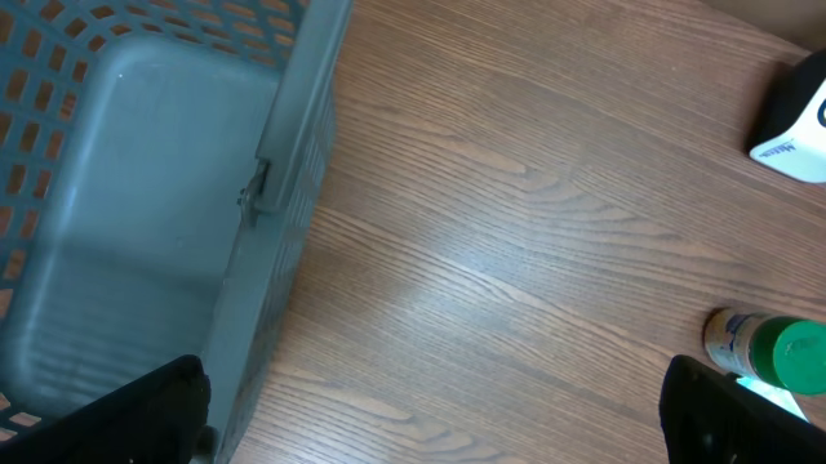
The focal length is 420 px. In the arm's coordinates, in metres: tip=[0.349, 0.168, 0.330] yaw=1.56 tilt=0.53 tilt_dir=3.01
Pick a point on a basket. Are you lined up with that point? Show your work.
Basket: at (168, 114)
Where the gripper would land: (389, 287)
Offset right in the image ≈ -0.220 m
Offset up in the image ≈ 0.167 m
Image right, in the arm's axes = (cos(yaw), sin(yaw)) = (cos(1.56), sin(1.56)) = (0.011, 1.000)
Image up, in the arm's axes = (-sin(yaw), cos(yaw)) = (-1.000, 0.011)
Move = offset right × image right + offset up × image up = -0.220 × (0.011, 1.000) + 0.167 × (-1.000, 0.011) = (-0.169, -0.218) m
Goal = tip + move = (0.349, 0.168) + (-0.169, -0.218) = (0.180, -0.050) m
Distance to move = √((-0.169)² + (-0.218)²) = 0.276 m
Lined up (within 0.02 m)? 0.276 ≥ 0.02, so no
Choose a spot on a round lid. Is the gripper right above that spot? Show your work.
Round lid: at (798, 353)
Where the gripper would land: (389, 287)
Offset right in the image ≈ 0.358 m
Offset up in the image ≈ -0.049 m
Image right, in the arm's axes = (cos(yaw), sin(yaw)) = (cos(1.56), sin(1.56)) = (0.011, 1.000)
Image up, in the arm's axes = (-sin(yaw), cos(yaw)) = (-1.000, 0.011)
Move = offset right × image right + offset up × image up = 0.358 × (0.011, 1.000) + (-0.049) × (-1.000, 0.011) = (0.053, 0.357) m
Goal = tip + move = (0.349, 0.168) + (0.053, 0.357) = (0.402, 0.525) m
Distance to move = √(0.053² + 0.357²) = 0.361 m
Lined up (within 0.02 m)? 0.361 ≥ 0.02, so no
